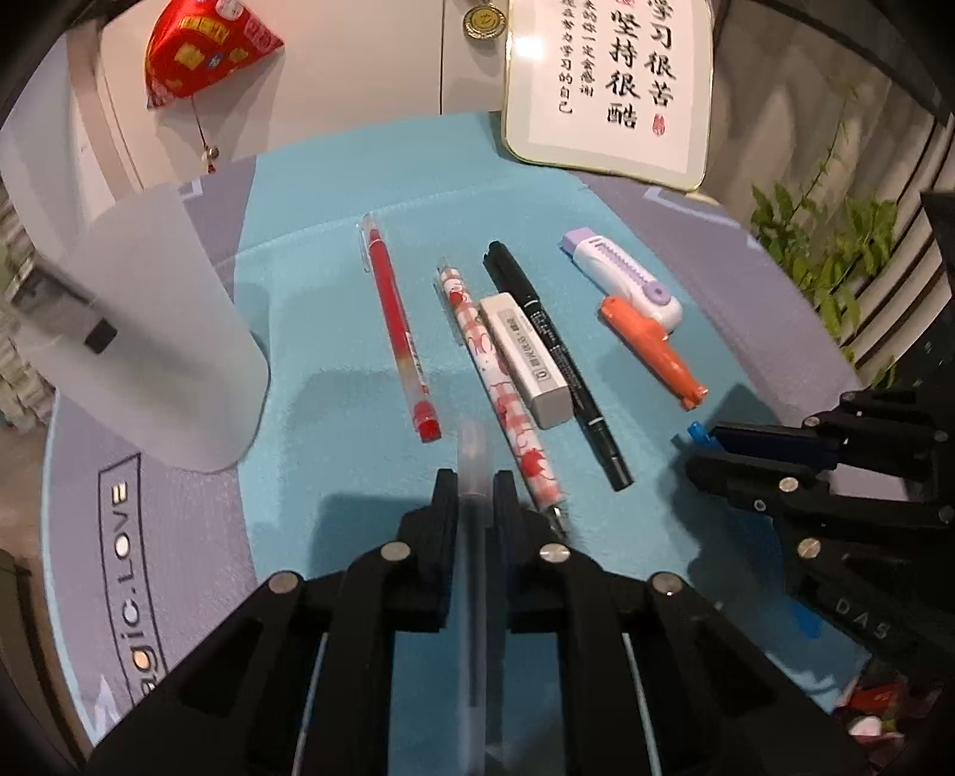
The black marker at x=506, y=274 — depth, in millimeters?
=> 174
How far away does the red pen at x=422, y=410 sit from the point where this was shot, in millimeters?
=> 137
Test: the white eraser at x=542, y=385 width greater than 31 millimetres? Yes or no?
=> no
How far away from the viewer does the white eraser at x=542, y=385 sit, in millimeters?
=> 139
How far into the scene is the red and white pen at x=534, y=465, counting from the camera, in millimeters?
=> 126
